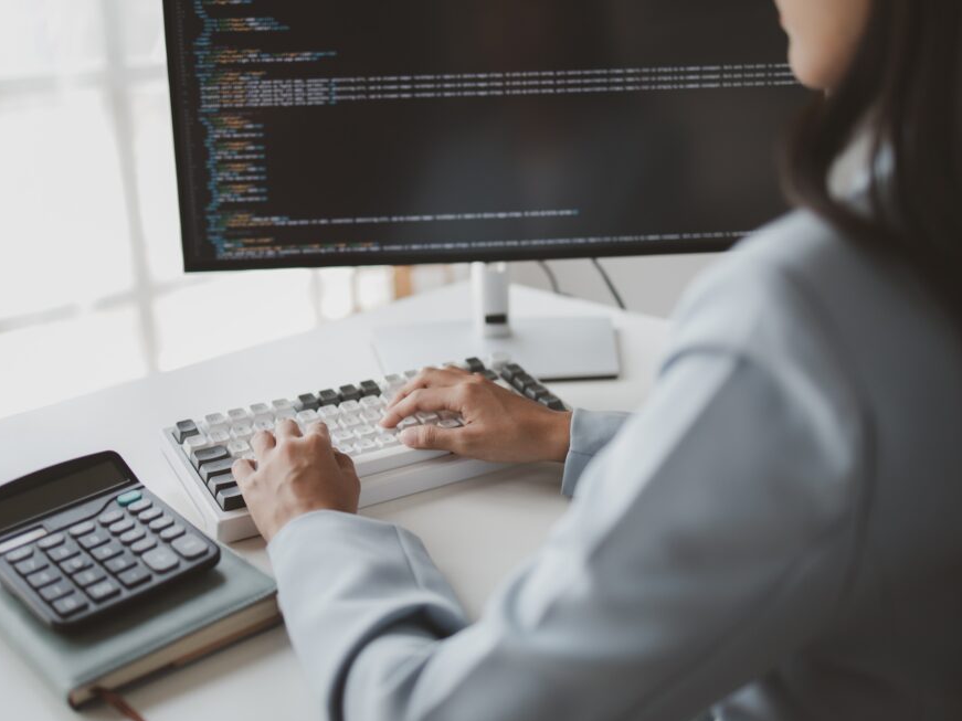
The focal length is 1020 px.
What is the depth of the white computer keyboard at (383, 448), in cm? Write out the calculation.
Opposite edges: (186, 489), (559, 397)
Real span ~ 33.4 cm
Span in pixels = sqrt((559 - 186)**2 + (489 - 397)**2) = 384 px
Distance from the camera = focal length * real span / span in pixels = 1020 * 33.4 / 384 = 88.7 cm
